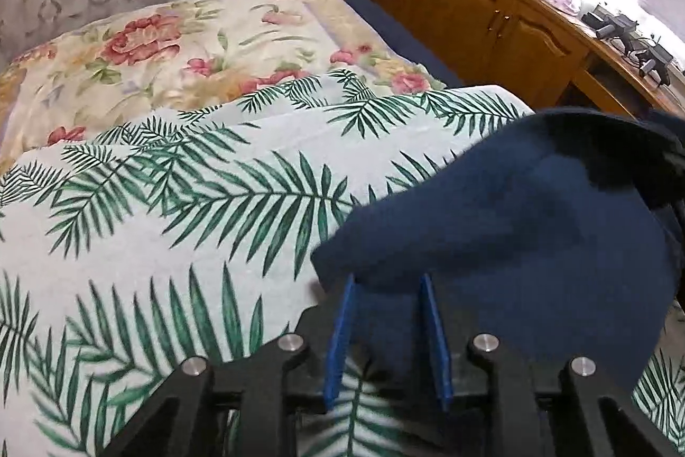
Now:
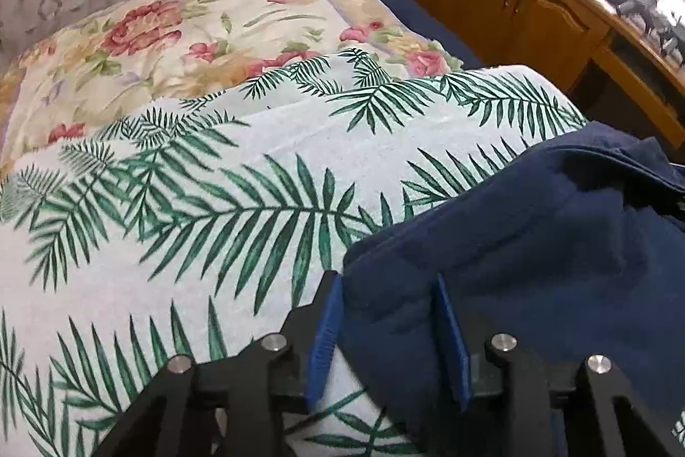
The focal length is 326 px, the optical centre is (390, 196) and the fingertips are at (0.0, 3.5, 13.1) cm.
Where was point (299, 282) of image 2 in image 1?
[302, 251]
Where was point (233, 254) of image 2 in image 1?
[246, 228]
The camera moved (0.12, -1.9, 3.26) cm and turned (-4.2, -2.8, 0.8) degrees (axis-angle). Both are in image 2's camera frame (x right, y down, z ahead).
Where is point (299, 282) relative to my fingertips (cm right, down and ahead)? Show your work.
Match in image 1: (302, 251)
Lens distortion: small
Corrected for the turn = (302, 251) rotated by (4.2, 2.8, -0.8) degrees = (320, 227)
Shift in y = 227 - 282 = -55 px
Pixels from centre = 227 - 196 = 31 px
Depth = (focal length * move down - pixels from centre * move ahead) / shift = (326 * (-1.9) - 31 * 3.26) / (-55) = (-619.4 - 101.06) / (-55) = -720.46 / (-55) = 13.1 cm
Right of the camera ~ -3.9 cm
Down from the camera ~ 3.6 cm
From the fingertips = (right, down, depth) - fingertips = (-3.9, 3.6, 13.1) - (0.0, 3.5, 13.1) = (-3.9, 0.1, 0.0) cm
Would the fingertips close on that exact spot? maybe
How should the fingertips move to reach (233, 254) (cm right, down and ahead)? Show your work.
Match in image 1: (246, 228)
Lens distortion: large, but it has little effect on this depth
Corrected for the turn = (246, 228) rotated by (4.2, 2.8, -0.8) degrees = (266, 205)
Shift in y = 205 - 254 = -49 px
Pixels from centre = 205 - 196 = 9 px
Depth = (focal length * move down - pixels from centre * move ahead) / shift = (326 * (-1.9) - 9 * 3.26) / (-49) = (-619.4 - 29.34) / (-49) = -648.74 / (-49) = 13.2 cm
Right of the camera ~ -7.1 cm
Down from the camera ~ 2.6 cm
From the fingertips = (right, down, depth) - fingertips = (-7.1, 2.6, 13.2) - (0.0, 3.5, 13.1) = (-7.1, -0.9, 0.1) cm
Would the fingertips close on that exact spot? no
